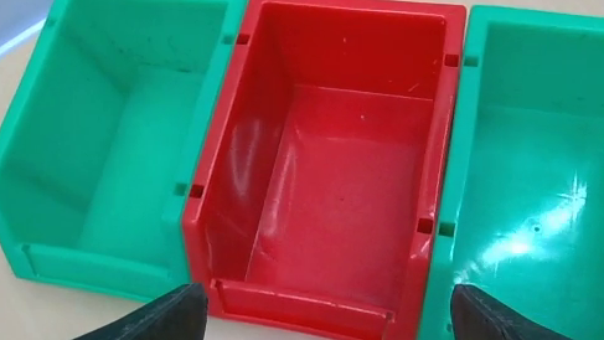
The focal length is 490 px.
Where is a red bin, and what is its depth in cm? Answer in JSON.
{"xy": [356, 3], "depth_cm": 26.1}
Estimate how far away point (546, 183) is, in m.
0.30
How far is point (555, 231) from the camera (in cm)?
28.8
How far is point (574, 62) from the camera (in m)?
0.26
